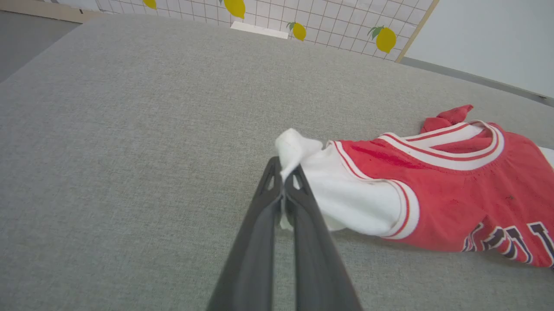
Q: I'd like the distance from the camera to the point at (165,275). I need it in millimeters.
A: That's 148 millimeters.
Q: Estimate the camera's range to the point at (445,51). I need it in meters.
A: Somewhere near 0.976 meters.
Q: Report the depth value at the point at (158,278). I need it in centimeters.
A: 14.6 centimeters from the camera.
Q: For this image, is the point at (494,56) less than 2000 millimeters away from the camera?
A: yep
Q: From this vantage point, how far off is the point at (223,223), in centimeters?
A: That's 17.0 centimeters.
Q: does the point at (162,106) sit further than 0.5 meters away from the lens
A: nope
